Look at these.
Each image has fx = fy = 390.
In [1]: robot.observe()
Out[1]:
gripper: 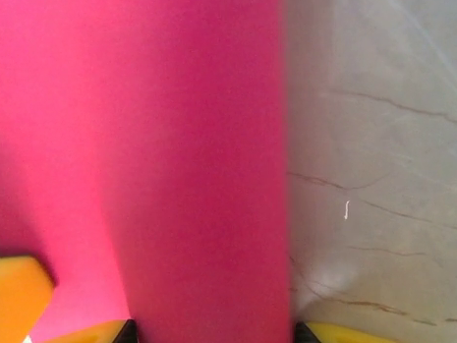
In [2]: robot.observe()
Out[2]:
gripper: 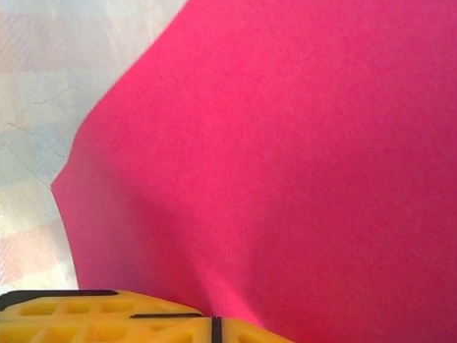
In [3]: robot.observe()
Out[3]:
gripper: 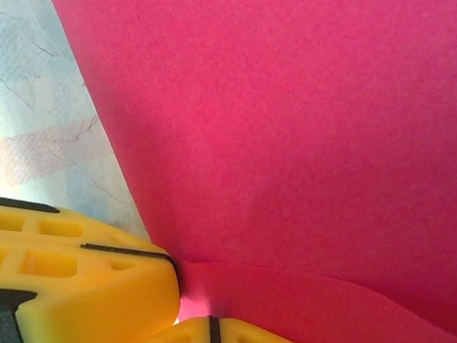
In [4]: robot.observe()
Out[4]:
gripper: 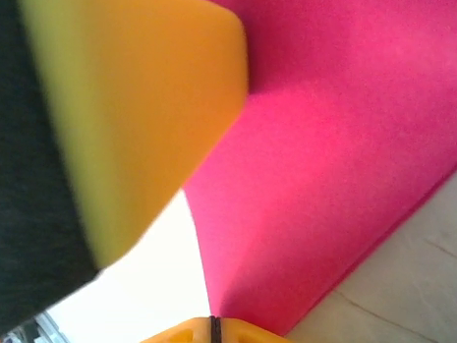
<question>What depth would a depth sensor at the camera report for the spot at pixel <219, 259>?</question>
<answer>90 millimetres.</answer>
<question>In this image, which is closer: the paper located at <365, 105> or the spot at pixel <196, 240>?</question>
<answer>The paper located at <365, 105>.</answer>
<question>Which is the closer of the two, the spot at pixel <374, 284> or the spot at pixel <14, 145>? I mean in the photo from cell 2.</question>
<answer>The spot at pixel <374, 284>.</answer>
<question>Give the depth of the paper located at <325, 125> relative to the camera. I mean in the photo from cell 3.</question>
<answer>58 millimetres.</answer>
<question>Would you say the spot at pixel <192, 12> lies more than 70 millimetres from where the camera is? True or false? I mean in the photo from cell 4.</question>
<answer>False.</answer>
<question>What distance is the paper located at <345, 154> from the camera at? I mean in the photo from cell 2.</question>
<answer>74 millimetres.</answer>
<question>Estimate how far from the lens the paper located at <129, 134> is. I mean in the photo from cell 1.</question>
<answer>79 millimetres.</answer>
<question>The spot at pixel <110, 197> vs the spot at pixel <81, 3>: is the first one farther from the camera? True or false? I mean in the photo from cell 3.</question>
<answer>True.</answer>
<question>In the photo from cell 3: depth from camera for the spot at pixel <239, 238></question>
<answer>76 millimetres.</answer>
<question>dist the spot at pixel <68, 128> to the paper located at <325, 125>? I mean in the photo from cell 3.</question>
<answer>81 millimetres.</answer>
